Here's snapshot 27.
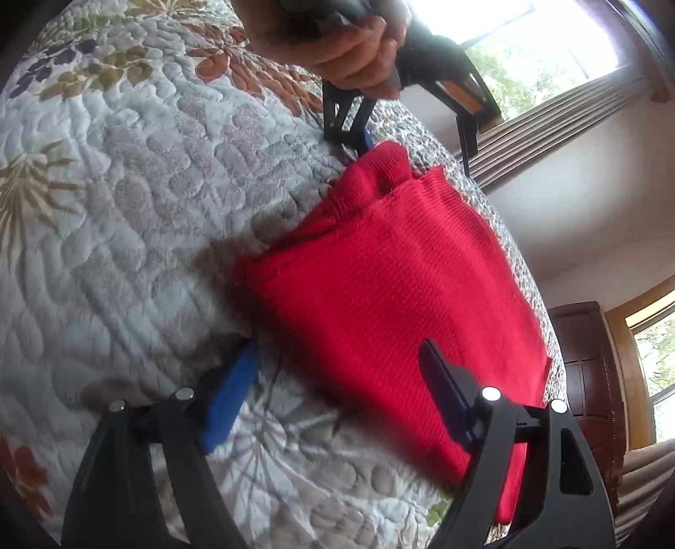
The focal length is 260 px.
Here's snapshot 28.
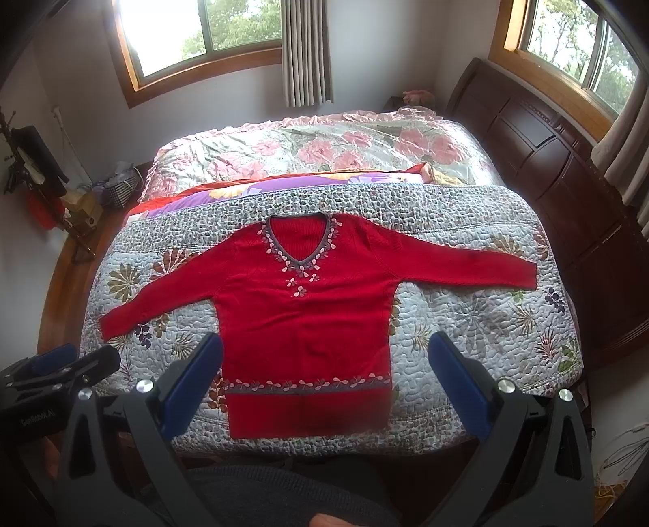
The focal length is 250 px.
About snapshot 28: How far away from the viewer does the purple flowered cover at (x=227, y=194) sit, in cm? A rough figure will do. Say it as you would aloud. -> seventy-six centimetres
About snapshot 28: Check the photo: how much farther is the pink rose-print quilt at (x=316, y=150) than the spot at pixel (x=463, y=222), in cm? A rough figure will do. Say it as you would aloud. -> fifty-eight centimetres
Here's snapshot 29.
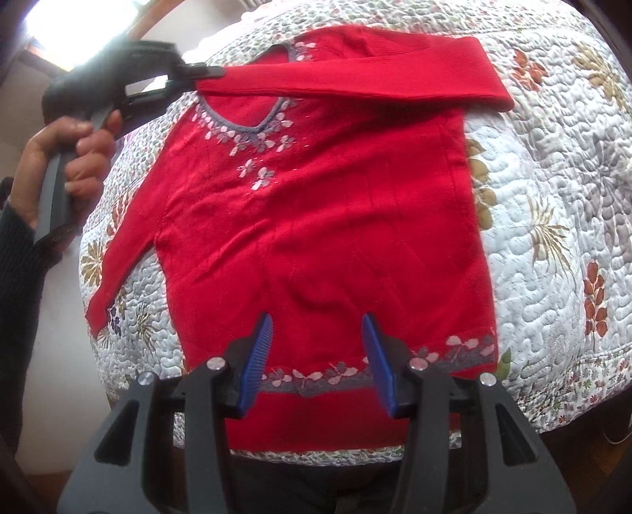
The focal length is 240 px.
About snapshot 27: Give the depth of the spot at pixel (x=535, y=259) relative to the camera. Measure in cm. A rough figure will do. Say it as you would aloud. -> one hundred sixty centimetres
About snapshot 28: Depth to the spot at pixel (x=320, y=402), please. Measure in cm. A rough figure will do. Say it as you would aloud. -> forty-eight centimetres
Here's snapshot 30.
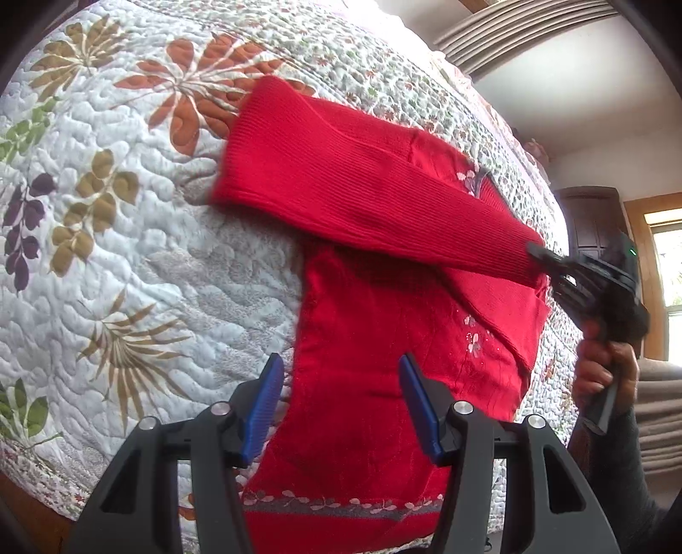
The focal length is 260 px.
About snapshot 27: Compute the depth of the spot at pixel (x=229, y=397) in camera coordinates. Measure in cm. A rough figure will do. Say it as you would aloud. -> seven centimetres
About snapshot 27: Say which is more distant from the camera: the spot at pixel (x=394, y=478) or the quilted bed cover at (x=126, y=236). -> the spot at pixel (x=394, y=478)
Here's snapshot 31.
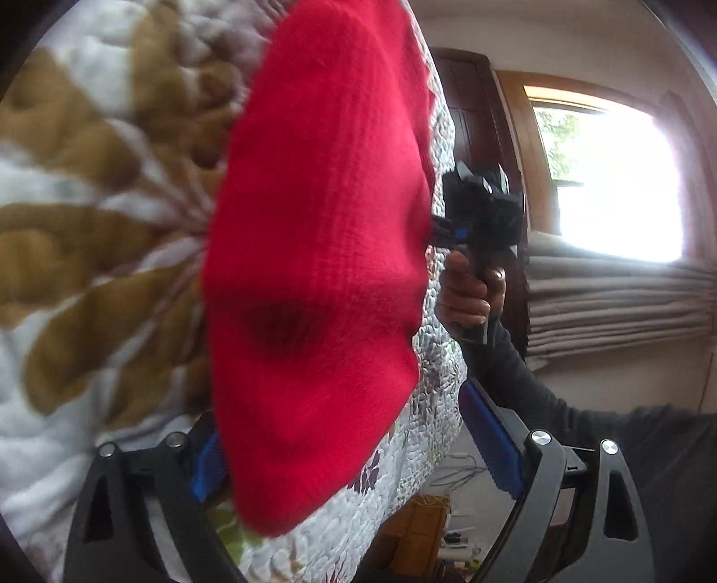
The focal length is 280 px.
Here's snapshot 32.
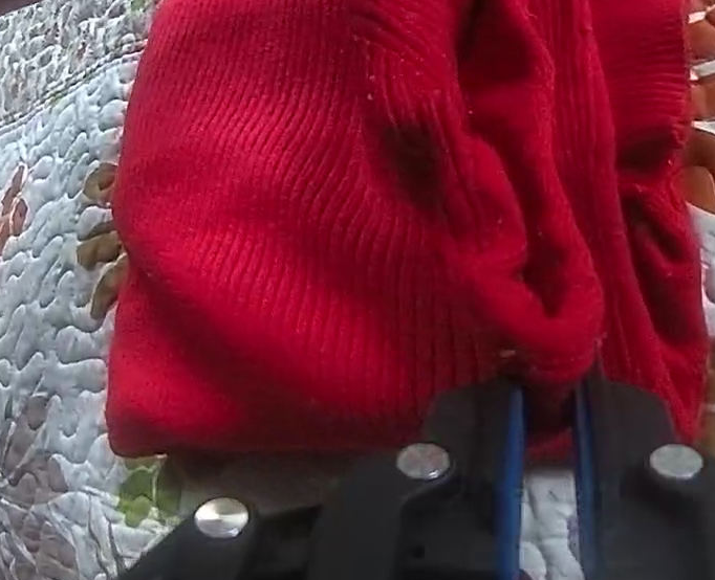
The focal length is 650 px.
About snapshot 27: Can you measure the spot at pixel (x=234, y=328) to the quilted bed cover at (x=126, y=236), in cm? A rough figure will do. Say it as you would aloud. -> six centimetres
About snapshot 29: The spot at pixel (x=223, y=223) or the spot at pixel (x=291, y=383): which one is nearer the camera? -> the spot at pixel (x=291, y=383)
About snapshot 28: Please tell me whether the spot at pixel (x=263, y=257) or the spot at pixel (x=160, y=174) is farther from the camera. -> the spot at pixel (x=160, y=174)
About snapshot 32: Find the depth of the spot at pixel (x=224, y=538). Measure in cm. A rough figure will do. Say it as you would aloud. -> eight centimetres
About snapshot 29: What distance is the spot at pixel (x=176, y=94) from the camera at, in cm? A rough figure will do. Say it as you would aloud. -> eighteen centimetres
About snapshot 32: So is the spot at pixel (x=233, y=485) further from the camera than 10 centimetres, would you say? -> yes
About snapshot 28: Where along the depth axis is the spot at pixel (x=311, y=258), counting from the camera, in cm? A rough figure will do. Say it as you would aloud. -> sixty-four centimetres
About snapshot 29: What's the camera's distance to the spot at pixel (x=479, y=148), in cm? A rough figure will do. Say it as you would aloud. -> eighteen centimetres
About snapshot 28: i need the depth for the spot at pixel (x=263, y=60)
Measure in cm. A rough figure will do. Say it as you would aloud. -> one hundred thirty-six centimetres
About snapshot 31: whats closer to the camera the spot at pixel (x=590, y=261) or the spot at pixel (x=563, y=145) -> the spot at pixel (x=590, y=261)
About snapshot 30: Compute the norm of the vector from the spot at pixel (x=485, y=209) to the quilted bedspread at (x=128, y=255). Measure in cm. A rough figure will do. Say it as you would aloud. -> thirty-two centimetres
